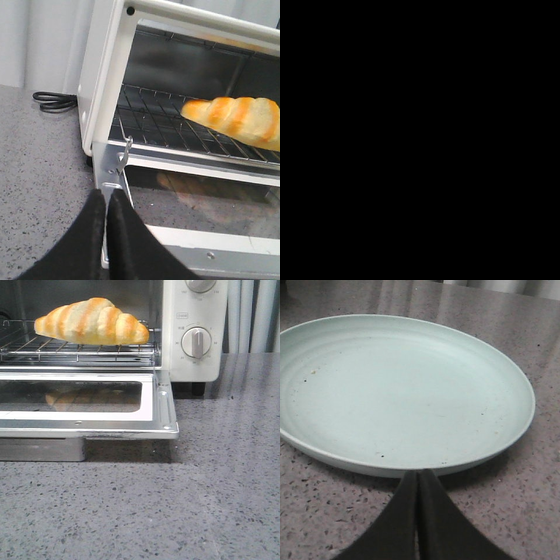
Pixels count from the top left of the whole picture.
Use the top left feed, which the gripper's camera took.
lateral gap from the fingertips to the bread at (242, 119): right 154 mm
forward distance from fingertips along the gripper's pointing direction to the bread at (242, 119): 209 mm
